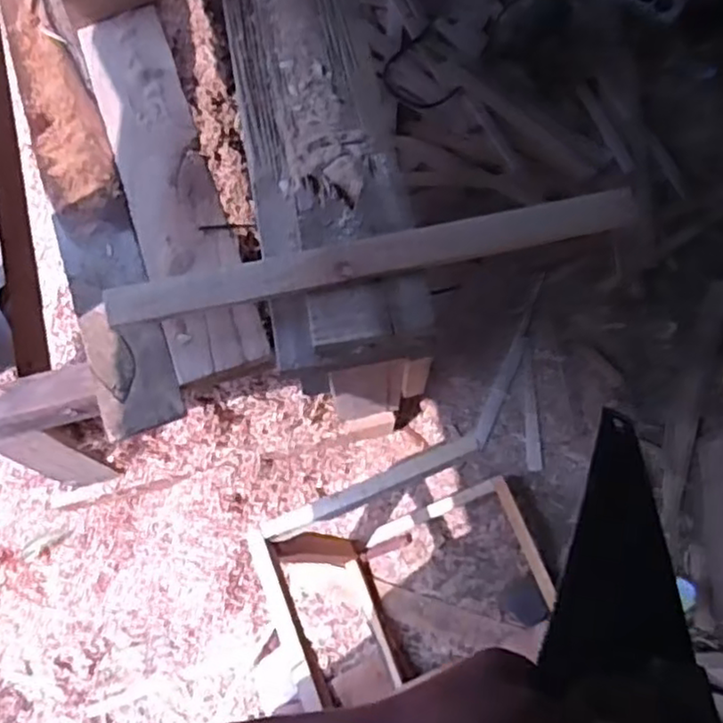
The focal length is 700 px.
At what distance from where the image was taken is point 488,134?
1.463 m

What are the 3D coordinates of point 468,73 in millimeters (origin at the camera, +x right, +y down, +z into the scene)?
(227, -612, 1488)

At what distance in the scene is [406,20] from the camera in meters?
1.568

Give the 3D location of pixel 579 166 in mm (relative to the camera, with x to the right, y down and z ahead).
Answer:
(456, -408, 1476)

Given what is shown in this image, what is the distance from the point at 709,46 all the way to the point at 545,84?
353 millimetres

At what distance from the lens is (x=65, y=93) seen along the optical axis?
751 millimetres

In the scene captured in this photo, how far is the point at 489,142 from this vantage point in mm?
1465

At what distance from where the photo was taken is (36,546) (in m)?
1.341

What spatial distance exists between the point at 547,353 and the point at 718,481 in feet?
1.230

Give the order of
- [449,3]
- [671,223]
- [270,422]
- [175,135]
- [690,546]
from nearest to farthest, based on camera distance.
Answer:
[175,135]
[270,422]
[690,546]
[671,223]
[449,3]

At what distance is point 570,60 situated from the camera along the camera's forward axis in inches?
60.00

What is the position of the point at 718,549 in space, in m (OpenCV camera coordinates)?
(0.617, 0.326, 1.223)

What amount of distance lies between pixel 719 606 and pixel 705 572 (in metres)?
0.064

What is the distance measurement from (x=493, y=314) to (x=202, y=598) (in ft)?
2.562

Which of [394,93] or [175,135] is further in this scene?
[394,93]

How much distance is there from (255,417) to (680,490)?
31.67 inches

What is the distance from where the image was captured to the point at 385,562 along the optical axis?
52.17 inches

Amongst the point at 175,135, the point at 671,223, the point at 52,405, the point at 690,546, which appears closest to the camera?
the point at 52,405

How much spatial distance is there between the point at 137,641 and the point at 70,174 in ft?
3.204

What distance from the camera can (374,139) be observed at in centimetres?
73.9

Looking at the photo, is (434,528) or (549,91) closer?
(434,528)

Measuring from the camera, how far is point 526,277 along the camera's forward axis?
1.407 meters

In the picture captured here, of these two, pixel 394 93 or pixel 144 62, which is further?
pixel 394 93
